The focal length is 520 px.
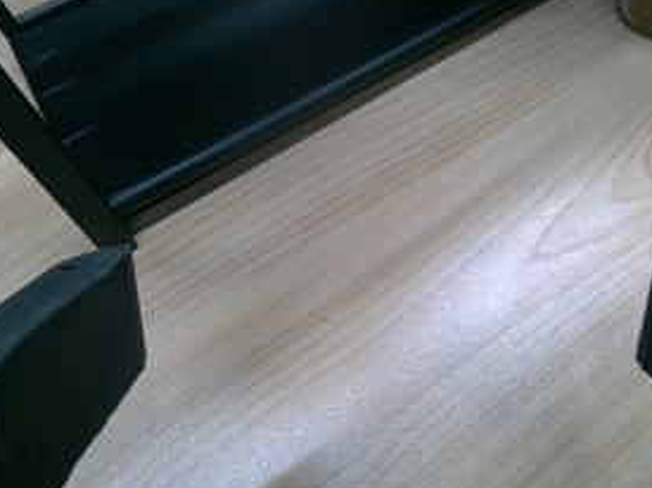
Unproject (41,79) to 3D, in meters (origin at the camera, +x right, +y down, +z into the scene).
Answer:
(-0.132, -0.077, 0.239)

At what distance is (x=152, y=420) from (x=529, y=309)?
101mm

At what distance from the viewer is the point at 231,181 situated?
0.183 meters

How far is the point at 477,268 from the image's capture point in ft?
0.467

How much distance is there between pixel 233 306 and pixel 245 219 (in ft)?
0.110

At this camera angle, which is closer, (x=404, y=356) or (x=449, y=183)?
(x=404, y=356)

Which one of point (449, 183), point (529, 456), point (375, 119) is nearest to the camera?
point (529, 456)

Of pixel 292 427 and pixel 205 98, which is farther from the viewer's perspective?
pixel 205 98

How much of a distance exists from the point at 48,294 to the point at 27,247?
0.131m

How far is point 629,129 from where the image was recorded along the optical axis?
163 mm

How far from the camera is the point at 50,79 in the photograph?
23.7 centimetres

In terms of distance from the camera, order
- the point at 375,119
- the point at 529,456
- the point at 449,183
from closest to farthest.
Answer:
the point at 529,456 < the point at 449,183 < the point at 375,119

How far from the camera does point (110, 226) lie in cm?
16.0

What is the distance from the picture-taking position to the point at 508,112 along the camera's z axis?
0.179 meters

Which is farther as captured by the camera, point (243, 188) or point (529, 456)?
point (243, 188)

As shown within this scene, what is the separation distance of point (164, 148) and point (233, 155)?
26 millimetres

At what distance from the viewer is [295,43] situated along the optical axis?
0.216m

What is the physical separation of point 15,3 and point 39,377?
362 millimetres

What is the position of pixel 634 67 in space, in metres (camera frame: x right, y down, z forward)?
(0.111, -0.064, 0.181)

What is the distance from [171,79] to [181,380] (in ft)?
0.439

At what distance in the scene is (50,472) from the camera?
2.63 inches

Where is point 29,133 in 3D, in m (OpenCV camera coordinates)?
(-0.077, -0.029, 0.133)

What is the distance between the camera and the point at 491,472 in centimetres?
11.0
